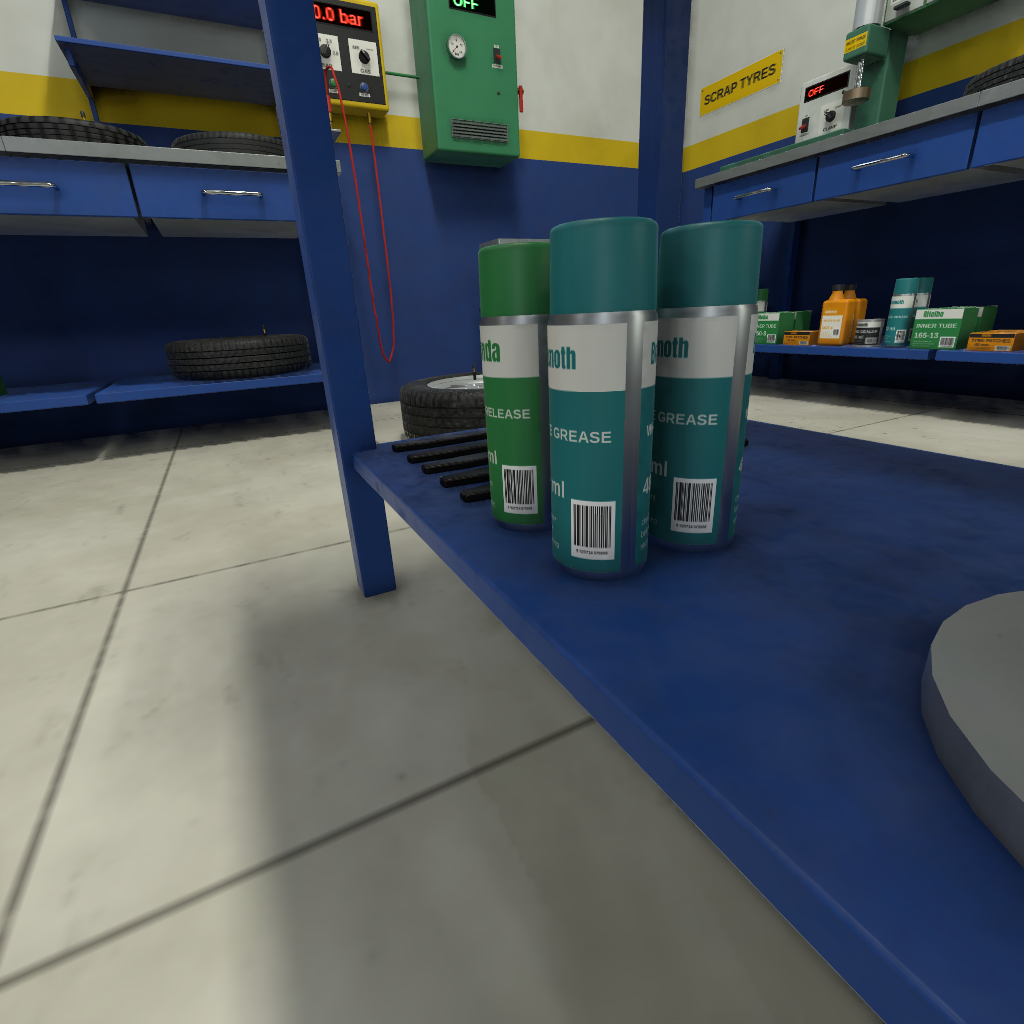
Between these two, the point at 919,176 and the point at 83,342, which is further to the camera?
the point at 83,342

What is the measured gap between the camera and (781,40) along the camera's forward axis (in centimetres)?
243.0

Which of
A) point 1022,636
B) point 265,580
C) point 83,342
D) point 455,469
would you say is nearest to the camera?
point 1022,636

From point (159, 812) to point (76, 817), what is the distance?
0.238 feet

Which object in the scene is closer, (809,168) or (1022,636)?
(1022,636)

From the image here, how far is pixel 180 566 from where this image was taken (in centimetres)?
94.3

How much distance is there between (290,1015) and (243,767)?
0.23 m

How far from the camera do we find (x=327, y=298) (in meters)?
0.66

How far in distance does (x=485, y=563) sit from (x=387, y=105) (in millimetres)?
2550

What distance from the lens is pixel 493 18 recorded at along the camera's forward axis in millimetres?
2194

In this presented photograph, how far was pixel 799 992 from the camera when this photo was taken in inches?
12.68

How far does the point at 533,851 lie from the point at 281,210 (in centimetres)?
193.0

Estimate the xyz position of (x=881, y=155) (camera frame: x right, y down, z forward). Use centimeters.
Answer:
(114.7, -110.7, 164.1)

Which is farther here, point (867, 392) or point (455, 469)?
point (867, 392)

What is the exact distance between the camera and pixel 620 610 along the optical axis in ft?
1.04

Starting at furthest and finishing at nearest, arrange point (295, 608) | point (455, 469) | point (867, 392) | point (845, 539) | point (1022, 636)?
point (867, 392), point (295, 608), point (455, 469), point (845, 539), point (1022, 636)

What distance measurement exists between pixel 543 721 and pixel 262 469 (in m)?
1.30

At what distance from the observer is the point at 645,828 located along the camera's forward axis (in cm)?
42.8

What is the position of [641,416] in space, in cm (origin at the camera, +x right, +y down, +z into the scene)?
(7.8, -5.7, 31.7)

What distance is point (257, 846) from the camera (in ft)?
1.41

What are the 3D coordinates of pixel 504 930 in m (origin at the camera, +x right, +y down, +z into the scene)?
(-0.005, 0.287, 0.362)

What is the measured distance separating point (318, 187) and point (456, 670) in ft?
1.94

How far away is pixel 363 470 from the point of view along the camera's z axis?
67.9 cm
